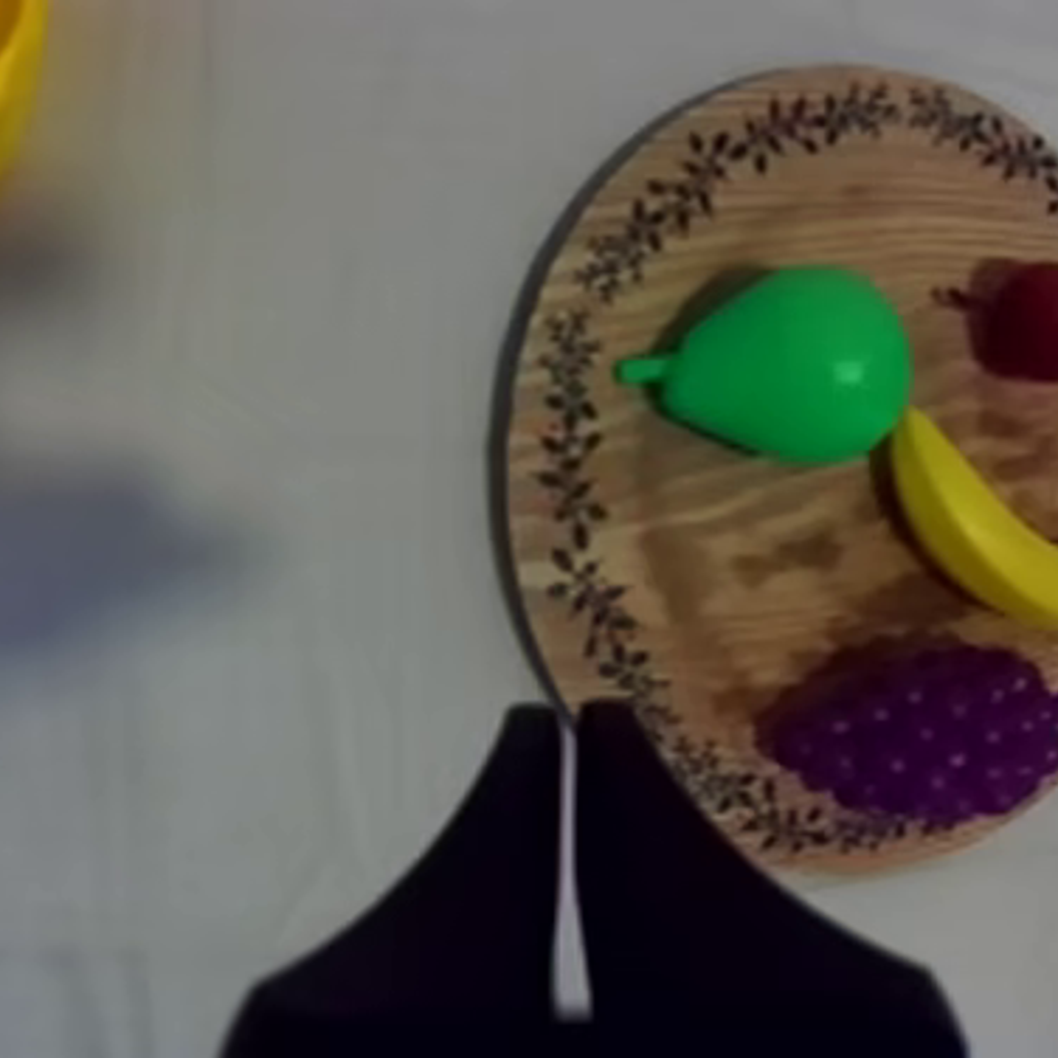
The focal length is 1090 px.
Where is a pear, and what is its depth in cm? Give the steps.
Location: (786, 375)
Endpoints: (701, 433), (896, 316)
Span in the image = sqrt((896 - 701)^2 + (433 - 316)^2) = 227 px
Actual span ≈ 8.0 cm
Distance from the camera = focal length * actual span / span in the image = 1090 * 8.0 / 227 = 38.4 cm
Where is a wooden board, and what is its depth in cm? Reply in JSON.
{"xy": [707, 564], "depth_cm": 40.6}
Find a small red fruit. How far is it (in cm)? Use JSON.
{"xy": [1042, 316], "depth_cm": 40.2}
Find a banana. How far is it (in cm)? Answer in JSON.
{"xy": [1056, 586], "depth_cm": 40.8}
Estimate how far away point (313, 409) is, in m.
0.36
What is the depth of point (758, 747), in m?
0.41
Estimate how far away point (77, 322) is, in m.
0.34
